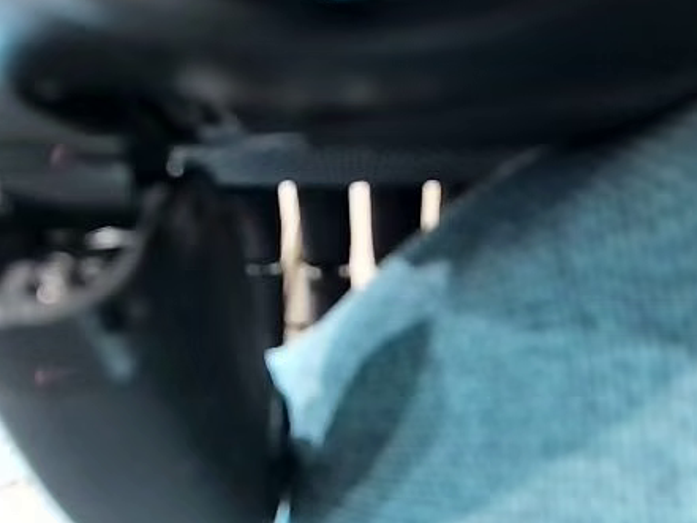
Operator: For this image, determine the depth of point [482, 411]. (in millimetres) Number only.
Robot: 73
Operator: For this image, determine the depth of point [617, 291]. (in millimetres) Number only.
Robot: 62
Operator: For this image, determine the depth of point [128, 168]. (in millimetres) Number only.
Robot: 66
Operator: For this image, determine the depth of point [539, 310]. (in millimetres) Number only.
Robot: 69
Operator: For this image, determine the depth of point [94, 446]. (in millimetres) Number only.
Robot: 70
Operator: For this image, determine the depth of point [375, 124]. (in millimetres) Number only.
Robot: 66
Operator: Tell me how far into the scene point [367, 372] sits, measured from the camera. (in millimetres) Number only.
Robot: 83
